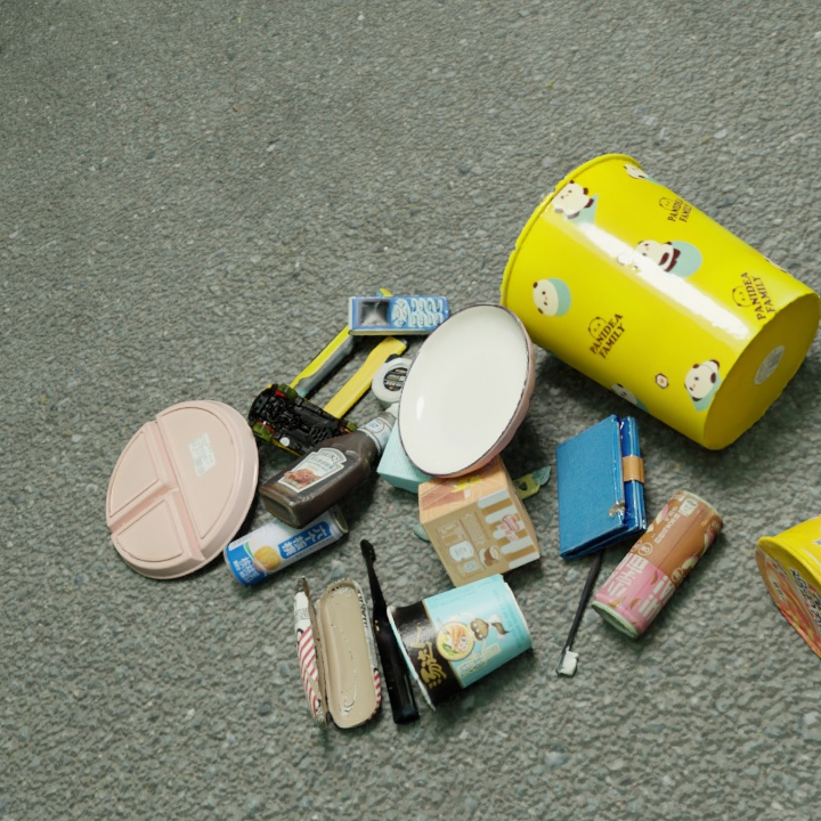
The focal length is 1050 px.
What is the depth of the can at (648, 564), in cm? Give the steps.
Edge pixels: (707, 502), (610, 624)
Real size parallel to the image plane ≈ 15.3 cm
Size in pixels = √((707 − 610)² + (624 − 502)²) = 156 px
Depth = focal length × real size ÷ size in pixels = 1050 × 15.3 ÷ 156 = 103.0 cm
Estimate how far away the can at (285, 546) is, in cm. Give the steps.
Edge pixels: (230, 569), (340, 511)
Real size parallel to the image plane ≈ 14.2 cm
Size in pixels = √((340 − 230)² + (569 − 511)²) = 124 px
Depth = focal length × real size ÷ size in pixels = 1050 × 14.2 ÷ 124 = 120.2 cm
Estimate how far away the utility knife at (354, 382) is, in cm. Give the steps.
Edge pixels: (393, 337), (325, 410)
Real size parallel to the image plane ≈ 12.4 cm
Size in pixels = √((393 − 325)² + (410 − 337)²) = 100 px
Depth = focal length × real size ÷ size in pixels = 1050 × 12.4 ÷ 100 = 130.2 cm
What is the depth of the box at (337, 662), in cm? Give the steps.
Edge pixels: (328, 584), (348, 729)
Real size parallel to the image plane ≈ 15.3 cm
Size in pixels = √((348 − 328)² + (729 − 584)²) = 146 px
Depth = focal length × real size ÷ size in pixels = 1050 × 15.3 ÷ 146 = 110.0 cm
